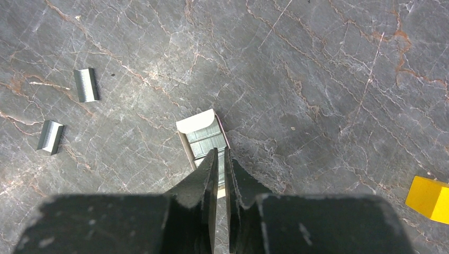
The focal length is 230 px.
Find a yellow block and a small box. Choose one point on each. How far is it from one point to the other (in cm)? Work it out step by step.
Yellow block: at (428, 197), depth ≈ 16.6 cm
Small box: at (200, 128), depth ≈ 16.3 cm
Difference across the image ≈ 17.4 cm
Depth difference = 16.6 - 16.3 = 0.3 cm
Straight-line distance = √(difference across the image² + depth difference²) = √(17.4² + 0.3²) = 17.4 cm
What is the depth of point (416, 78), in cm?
17.3
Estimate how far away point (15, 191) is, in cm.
19.6
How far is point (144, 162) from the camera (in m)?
0.189
